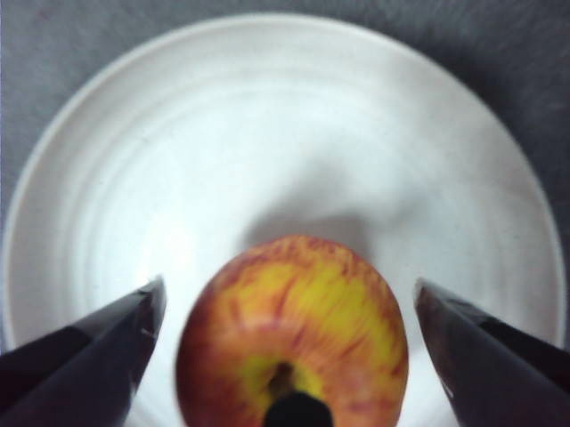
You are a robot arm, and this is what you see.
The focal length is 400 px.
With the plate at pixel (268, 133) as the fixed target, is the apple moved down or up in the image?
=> up
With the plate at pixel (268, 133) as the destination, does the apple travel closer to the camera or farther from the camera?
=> farther
